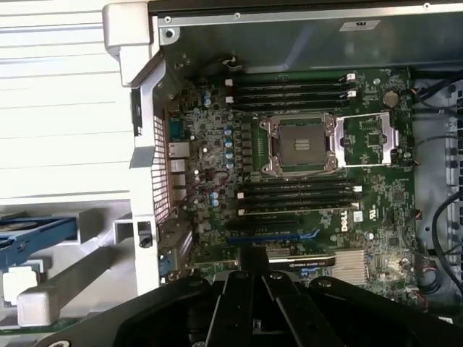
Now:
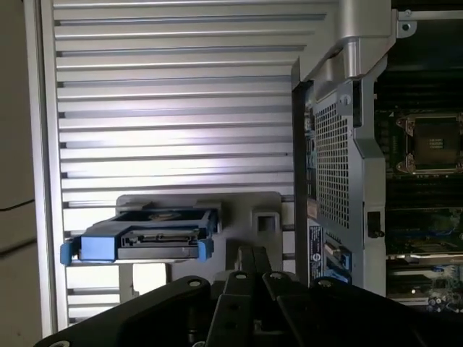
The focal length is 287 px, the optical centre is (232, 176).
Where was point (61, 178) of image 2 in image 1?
out of view
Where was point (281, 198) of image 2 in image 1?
hidden
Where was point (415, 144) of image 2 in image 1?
[280, 146]
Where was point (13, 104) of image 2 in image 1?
out of view
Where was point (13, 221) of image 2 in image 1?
out of view
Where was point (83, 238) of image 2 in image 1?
out of view
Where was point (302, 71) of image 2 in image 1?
hidden
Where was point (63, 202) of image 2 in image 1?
out of view
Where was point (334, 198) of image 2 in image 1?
hidden
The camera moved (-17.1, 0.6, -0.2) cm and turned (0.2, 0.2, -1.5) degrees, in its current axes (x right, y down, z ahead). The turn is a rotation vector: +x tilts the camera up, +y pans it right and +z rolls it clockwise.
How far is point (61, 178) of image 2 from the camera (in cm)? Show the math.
Match in image 1: out of view, so can't triangulate
Depth by eye ~ 37.9 cm
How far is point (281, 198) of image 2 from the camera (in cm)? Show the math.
Match in image 1: hidden, so can't triangulate
Depth by eye ~ 38.1 cm
